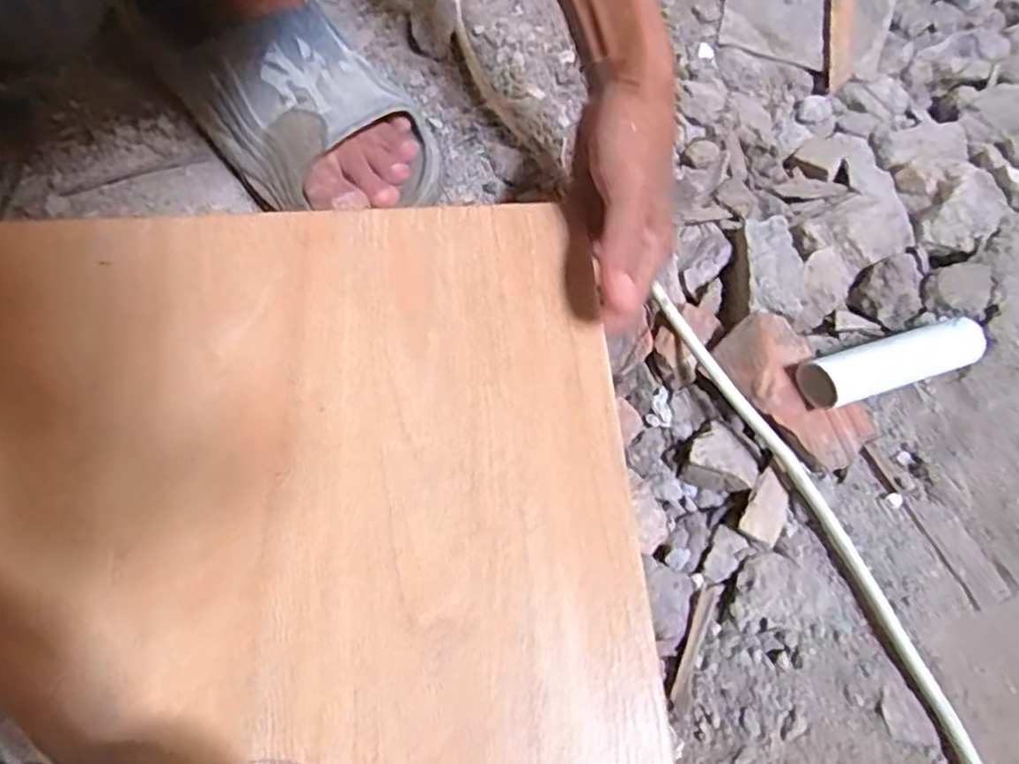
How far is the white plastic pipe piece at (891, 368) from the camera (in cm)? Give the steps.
Endpoints: (799, 391), (985, 334)
True size ≈ 12.1 cm
Apparent size = sqrt((985 - 799)^2 + (391 - 334)^2) = 195 px
Focal length ≈ 680 px
Depth = focal length * true size / apparent size = 680 * 12.1 / 195 = 42.2 cm
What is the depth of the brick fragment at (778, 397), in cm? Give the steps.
Endpoints: (736, 324), (857, 456)
True size ≈ 11.3 cm
Apparent size = sqrt((857 - 736)^2 + (456 - 324)^2) = 179 px
Depth = focal length * true size / apparent size = 680 * 11.3 / 179 = 42.9 cm
